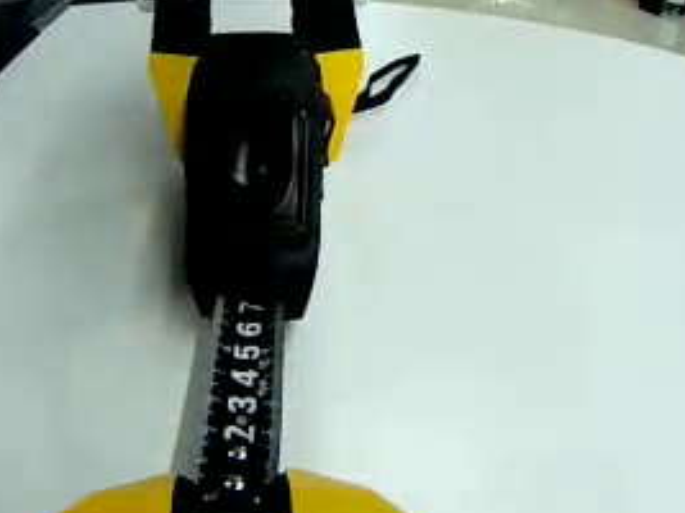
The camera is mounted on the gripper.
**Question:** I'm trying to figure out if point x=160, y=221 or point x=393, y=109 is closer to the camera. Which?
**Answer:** Point x=160, y=221

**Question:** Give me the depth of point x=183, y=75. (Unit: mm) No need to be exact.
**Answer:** 189 mm

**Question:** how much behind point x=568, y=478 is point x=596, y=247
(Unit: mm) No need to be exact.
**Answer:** 86 mm

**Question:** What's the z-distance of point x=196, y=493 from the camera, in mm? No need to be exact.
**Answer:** 117 mm

